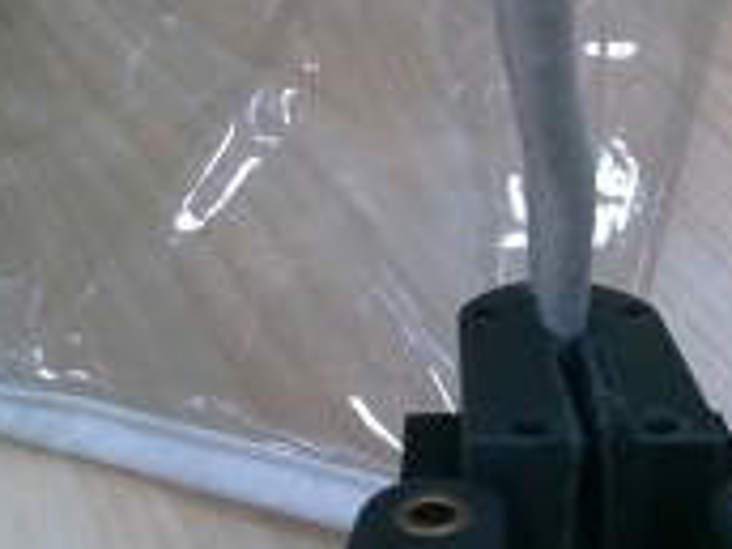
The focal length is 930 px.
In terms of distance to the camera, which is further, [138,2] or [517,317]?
[138,2]

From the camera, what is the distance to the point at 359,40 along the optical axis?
9.22 inches

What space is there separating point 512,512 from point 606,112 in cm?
15.5

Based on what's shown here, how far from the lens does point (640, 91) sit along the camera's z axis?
0.217m

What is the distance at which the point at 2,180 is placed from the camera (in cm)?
21.8

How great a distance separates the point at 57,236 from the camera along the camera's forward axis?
0.206 meters

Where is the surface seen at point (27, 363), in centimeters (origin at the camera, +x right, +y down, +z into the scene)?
(-6.5, 1.8, 18.8)

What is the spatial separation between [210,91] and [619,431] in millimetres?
171

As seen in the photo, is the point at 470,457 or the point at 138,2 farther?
the point at 138,2

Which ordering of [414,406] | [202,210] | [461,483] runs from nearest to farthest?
1. [461,483]
2. [414,406]
3. [202,210]

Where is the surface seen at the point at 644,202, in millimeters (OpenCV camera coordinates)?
(61, -16, 197)

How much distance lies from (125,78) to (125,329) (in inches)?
2.89

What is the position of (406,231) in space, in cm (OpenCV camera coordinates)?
(0.9, -0.9, 19.9)

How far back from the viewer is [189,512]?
6.58 inches

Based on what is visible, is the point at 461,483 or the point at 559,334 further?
the point at 559,334

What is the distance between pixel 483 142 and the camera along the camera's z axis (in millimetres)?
211

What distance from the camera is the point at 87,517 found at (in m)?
0.168

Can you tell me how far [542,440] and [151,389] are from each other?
0.120 metres

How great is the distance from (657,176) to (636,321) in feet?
0.360

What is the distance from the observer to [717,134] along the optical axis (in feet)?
0.679

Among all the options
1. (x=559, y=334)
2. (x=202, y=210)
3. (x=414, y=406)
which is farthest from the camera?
(x=202, y=210)

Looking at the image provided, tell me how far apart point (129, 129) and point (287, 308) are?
65 mm

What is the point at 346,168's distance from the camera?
210mm
